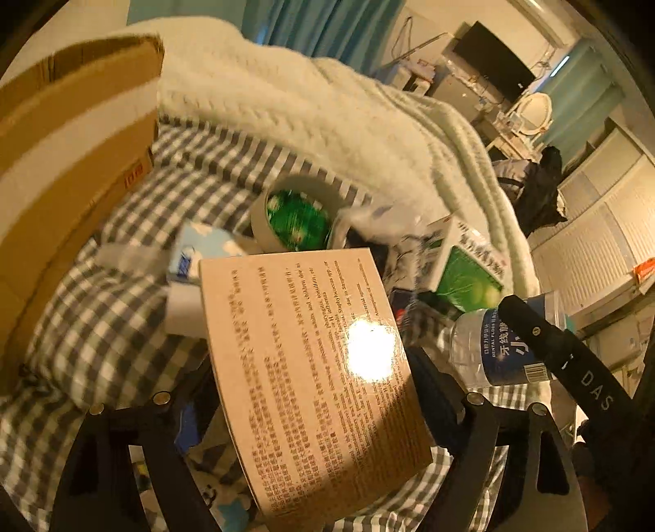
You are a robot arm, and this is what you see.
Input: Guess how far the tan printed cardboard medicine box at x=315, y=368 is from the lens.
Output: 8.2cm
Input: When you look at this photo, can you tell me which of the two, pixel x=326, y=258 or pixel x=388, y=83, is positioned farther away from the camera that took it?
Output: pixel x=388, y=83
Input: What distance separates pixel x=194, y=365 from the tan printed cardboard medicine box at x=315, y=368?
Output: 9.4cm
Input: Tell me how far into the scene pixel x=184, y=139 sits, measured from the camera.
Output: 22.9cm
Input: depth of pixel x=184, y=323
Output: 14.2cm
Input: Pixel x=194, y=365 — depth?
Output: 13.5cm
